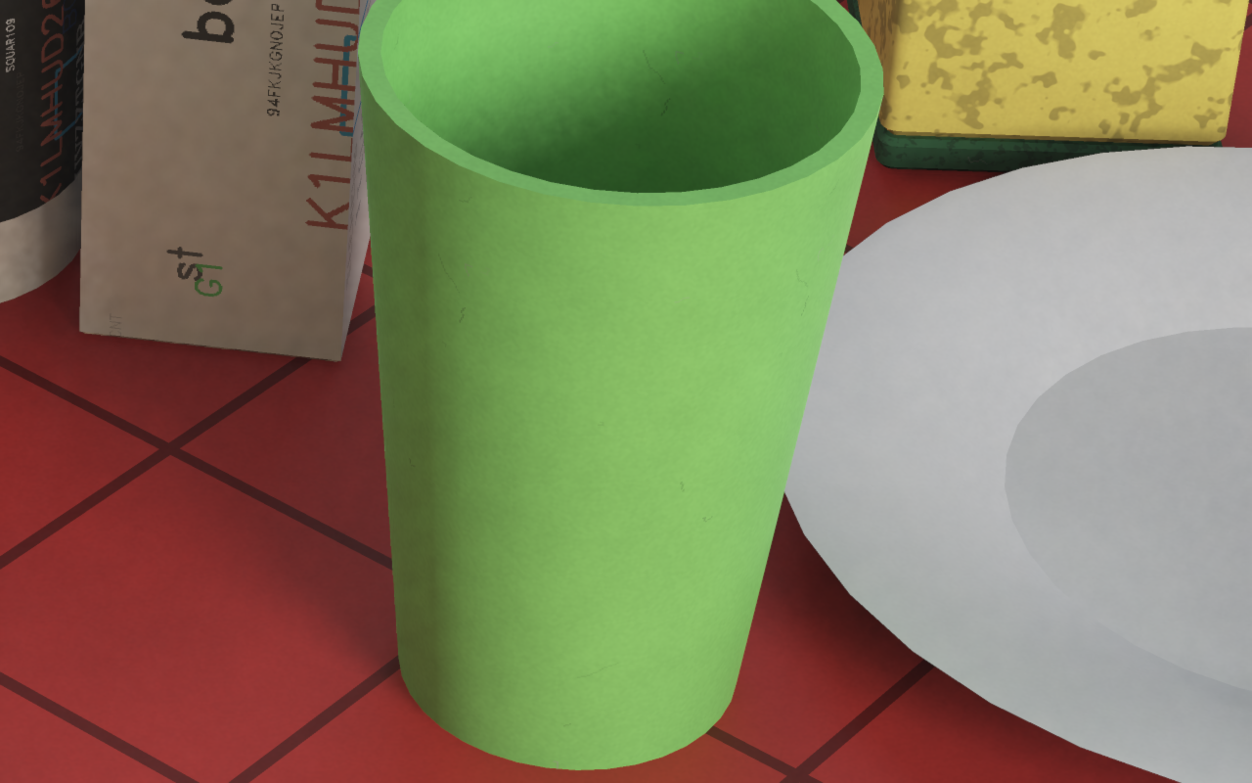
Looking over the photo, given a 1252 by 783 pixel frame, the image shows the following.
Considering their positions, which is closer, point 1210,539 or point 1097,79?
point 1210,539

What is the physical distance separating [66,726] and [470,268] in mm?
99

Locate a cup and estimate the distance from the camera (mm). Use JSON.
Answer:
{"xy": [598, 344], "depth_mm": 645}

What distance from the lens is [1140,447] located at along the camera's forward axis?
30.00 inches

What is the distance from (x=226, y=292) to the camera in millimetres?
765

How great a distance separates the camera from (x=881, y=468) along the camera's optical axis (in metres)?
0.740

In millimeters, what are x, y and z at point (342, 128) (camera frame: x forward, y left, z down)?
(746, 42, -39)

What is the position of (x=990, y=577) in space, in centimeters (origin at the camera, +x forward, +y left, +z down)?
(72.2, -5.2, 2.7)

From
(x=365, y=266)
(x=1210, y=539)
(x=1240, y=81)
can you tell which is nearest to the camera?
(x=1210, y=539)

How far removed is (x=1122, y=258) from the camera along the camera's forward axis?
2.602 ft

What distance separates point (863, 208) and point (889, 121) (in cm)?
1.6

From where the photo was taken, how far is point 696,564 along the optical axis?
67.6 centimetres

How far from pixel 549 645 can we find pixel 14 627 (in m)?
0.083

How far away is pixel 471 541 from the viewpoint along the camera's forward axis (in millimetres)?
674

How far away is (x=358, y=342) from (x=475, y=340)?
0.127 metres

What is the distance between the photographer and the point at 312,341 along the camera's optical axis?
768 millimetres

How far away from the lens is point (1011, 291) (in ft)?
2.568

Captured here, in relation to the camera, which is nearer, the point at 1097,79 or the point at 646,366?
the point at 646,366
